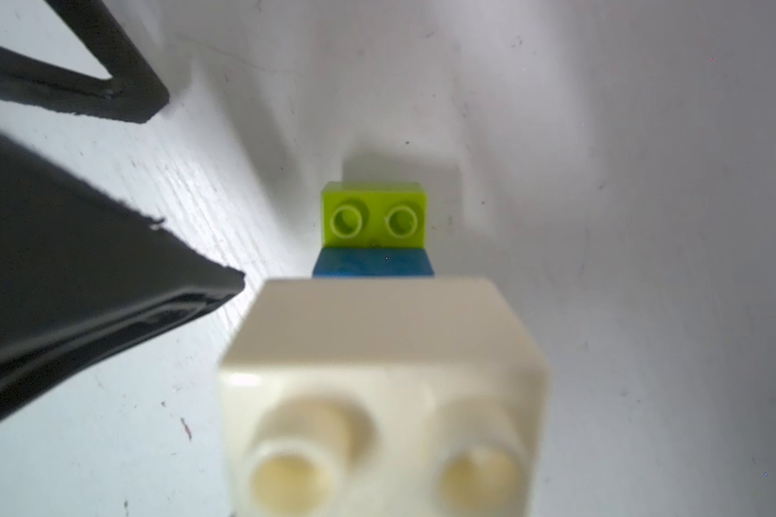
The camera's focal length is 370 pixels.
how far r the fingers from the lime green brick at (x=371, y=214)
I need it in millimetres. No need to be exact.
57mm
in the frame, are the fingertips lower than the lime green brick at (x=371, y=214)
yes
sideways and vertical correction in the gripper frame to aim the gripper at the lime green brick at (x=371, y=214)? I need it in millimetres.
right by 1mm / up by 40mm
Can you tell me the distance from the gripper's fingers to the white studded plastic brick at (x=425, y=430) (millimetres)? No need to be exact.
56mm
